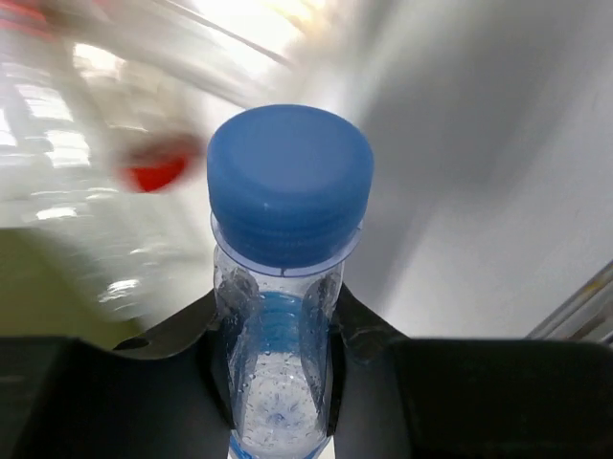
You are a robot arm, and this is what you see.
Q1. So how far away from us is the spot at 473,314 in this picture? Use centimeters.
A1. 25.7

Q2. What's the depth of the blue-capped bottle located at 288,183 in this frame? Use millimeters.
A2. 71

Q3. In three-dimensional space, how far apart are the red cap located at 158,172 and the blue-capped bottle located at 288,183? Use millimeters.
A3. 150

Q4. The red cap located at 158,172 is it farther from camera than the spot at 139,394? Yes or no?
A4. yes

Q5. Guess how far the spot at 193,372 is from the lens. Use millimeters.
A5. 70

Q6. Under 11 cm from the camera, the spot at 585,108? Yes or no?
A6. no

